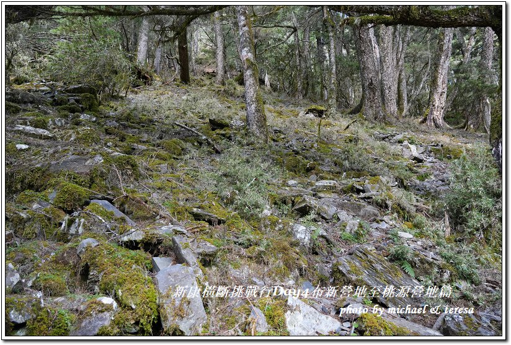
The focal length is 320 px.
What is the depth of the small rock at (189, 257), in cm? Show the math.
Edges: (176, 235), (200, 278)
Real size ≈ 45.5 cm
Size in the image = √((200 − 176)² + (278 − 235)²) = 49 px
Depth = focal length × real size / size in the image = 320 × 45.5 / 49 = 297.1 cm
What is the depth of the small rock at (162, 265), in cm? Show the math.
Edges: (152, 263), (173, 263)
Real size ≈ 18.7 cm
Size in the image = 173 − 152 = 21 px
Depth = focal length × real size / size in the image = 320 × 18.7 / 21 = 285.0 cm
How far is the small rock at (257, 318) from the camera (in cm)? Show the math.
Edges: (252, 305), (252, 335)
Real size ≈ 21.9 cm
Size in the image = 335 − 305 = 30 px
Depth = focal length × real size / size in the image = 320 × 21.9 / 30 = 233.6 cm
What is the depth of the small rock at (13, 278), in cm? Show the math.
Edges: (11, 263), (14, 291)
Real size ≈ 20.7 cm
Size in the image = √((14 − 11)² + (291 − 263)²) = 28 px
Depth = focal length × real size / size in the image = 320 × 20.7 / 28 = 236.6 cm
